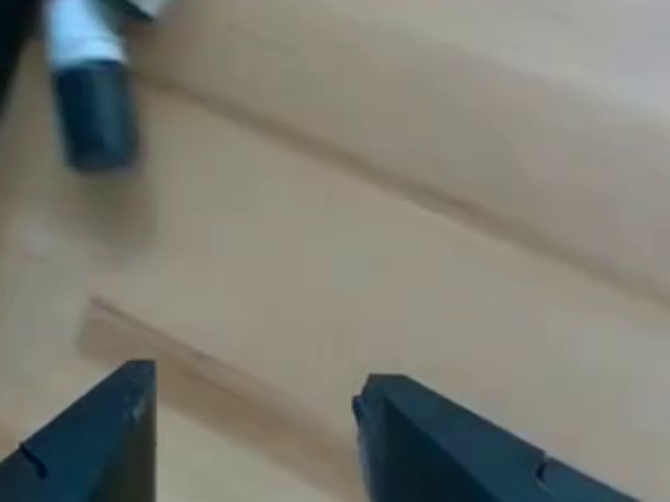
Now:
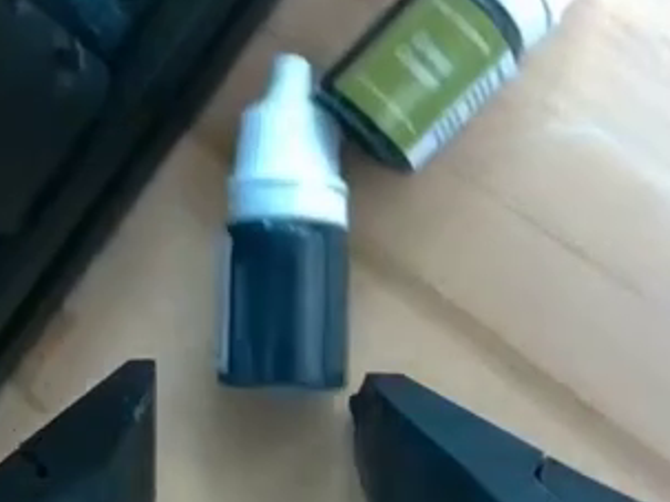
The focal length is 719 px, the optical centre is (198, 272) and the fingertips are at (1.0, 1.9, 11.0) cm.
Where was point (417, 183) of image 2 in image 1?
[162, 26]
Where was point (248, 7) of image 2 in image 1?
out of view
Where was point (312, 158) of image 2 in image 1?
[90, 23]
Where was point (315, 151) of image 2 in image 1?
[91, 19]
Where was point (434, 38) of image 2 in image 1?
out of view
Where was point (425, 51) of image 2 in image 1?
out of view
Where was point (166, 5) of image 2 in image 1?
out of view
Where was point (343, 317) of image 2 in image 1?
[132, 114]
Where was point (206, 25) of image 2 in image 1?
out of view
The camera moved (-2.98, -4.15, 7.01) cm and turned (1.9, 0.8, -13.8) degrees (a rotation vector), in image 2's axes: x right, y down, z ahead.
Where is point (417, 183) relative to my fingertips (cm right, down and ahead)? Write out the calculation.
In image 1: (162, 26)
Lens distortion: small
Corrected for the turn = (162, 26) rotated by (-1.9, -0.8, 13.8) degrees = (209, 49)
Shift in x = 209 − 417 = -208 px
Pixels from centre = 209 − 198 = 11 px
Depth = (focal length × move right − pixels from centre × move ahead) / shift = (719 × (-2.98) − 11 × 7.01) / (-208) = (-2142.62 − 77.11) / (-208) = -2219.73 / (-208) = 10.7 cm
Right of the camera = (x − centre x) × depth / focal length = (417 − 198) × 10.7 / 719 = 3.3 cm
Down from the camera = (y − centre y) × depth / focal length = (183 − 272) × 10.7 / 719 = -1.3 cm
From the fingertips = (right, down, depth) − fingertips = (3.3, -1.3, 10.7) − (1.0, 1.9, 11.0) = (2.3, -3.2, -0.3) cm
Between the fingers? no
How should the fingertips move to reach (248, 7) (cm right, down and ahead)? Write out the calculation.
In image 1: out of view, so can't triangulate
Estimated depth ≈ 10.8 cm
Right of the camera = (x − centre x) × depth / focal length = (248 − 198) × 10.8 / 719 = 0.8 cm
Down from the camera = (y − centre y) × depth / focal length = (7 − 272) × 10.8 / 719 = -4.0 cm
From the fingertips = (right, down, depth) − fingertips = (0.8, -4.0, 10.8) − (1.0, 1.9, 11.0) = (-0.2, -5.9, -0.2) cm
Between the fingers? no
